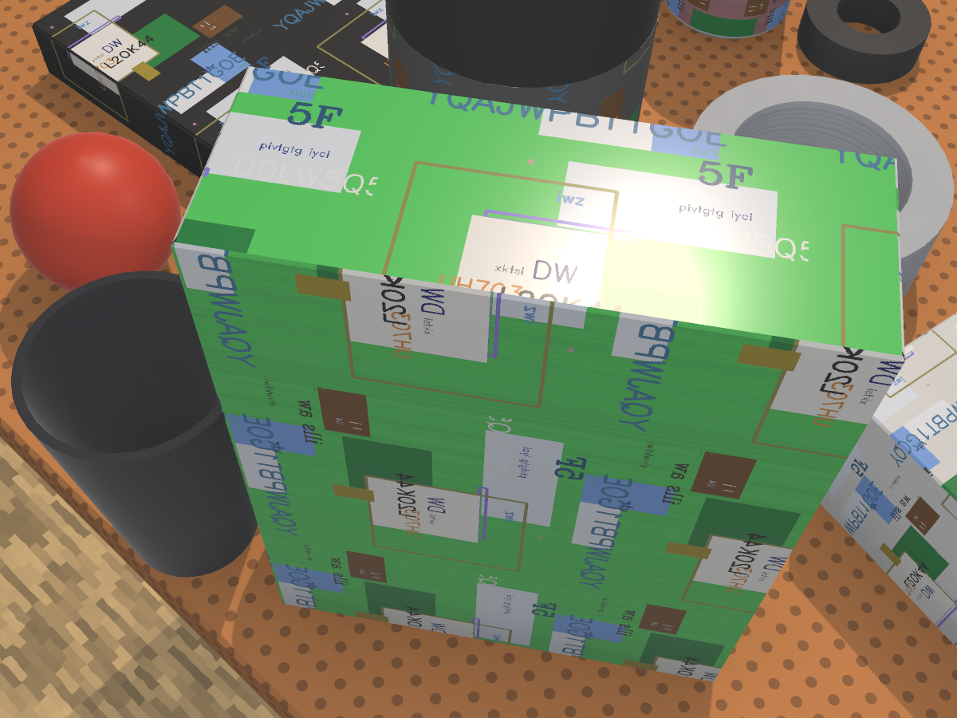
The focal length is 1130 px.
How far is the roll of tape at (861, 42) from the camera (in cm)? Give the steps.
Physical span ≈ 6.0 cm
Endpoints: (798, 42), (924, 42)
Span in pixels = 924 - 798 = 126 px
Depth = focal length × physical span / span in pixels = 1130 × 6.0 / 126 = 53.8 cm
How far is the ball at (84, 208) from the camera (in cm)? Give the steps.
Physical span ≈ 6.5 cm
Endpoints: (11, 226), (175, 188)
Span in pixels = √((175 - 11)² + (226 - 188)²) = 168 px
Depth = focal length × physical span / span in pixels = 1130 × 6.5 / 168 = 43.7 cm
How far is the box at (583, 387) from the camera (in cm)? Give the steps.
Physical span ≈ 15.5 cm
Endpoints: (197, 333), (865, 428)
Span in pixels = √((865 - 197)² + (428 - 333)²) = 675 px
Depth = focal length × physical span / span in pixels = 1130 × 15.5 / 675 = 25.9 cm
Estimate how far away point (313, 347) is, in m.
0.265
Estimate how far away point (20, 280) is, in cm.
48.9
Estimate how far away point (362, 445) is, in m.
0.300
